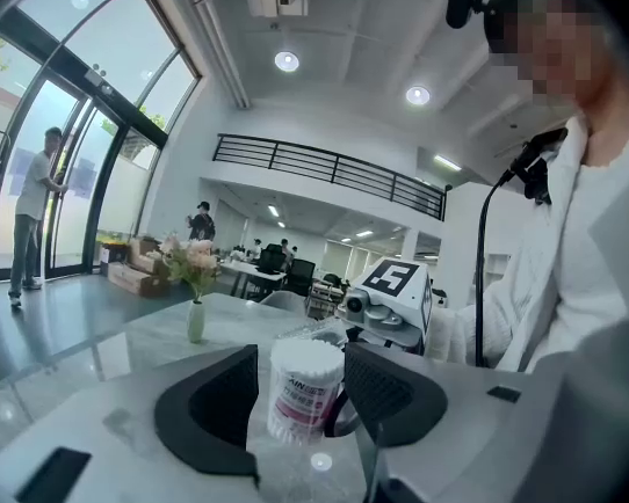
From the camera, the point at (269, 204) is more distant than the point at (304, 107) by 4.1 ft.
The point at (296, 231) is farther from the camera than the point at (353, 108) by 10.7 ft.
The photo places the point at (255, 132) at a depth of 12.5 ft.
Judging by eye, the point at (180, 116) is 8.1 ft from the camera.
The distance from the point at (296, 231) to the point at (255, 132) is 13.0 ft.
